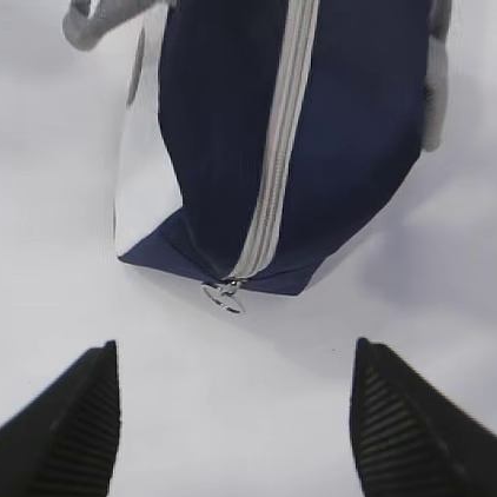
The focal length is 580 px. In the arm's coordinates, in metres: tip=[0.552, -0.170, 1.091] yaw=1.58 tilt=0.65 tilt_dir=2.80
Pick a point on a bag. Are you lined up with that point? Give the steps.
Bag: pixel (273, 130)
Spot straight below the gripper: (121, 371)
Error right in the picture ≈ 0.042 m
Error up in the picture ≈ 0.097 m
Picture right, in the arm's axes = (cos(yaw), sin(yaw)) = (cos(1.58), sin(1.58)) = (-0.009, 1.000)
Picture up, in the arm's axes = (-sin(yaw), cos(yaw)) = (-1.000, -0.009)
Move = error right · picture right + error up · picture up = 0.042 · (-0.009, 1.000) + 0.097 · (-1.000, -0.009) = (-0.097, 0.041) m
Goal = tip + move = (0.552, -0.170) + (-0.097, 0.041) = (0.455, -0.129) m
Distance to move = √((-0.097)² + 0.041²) = 0.105 m
Lined up (within 0.02 m)? 0.105 ≥ 0.02, so no
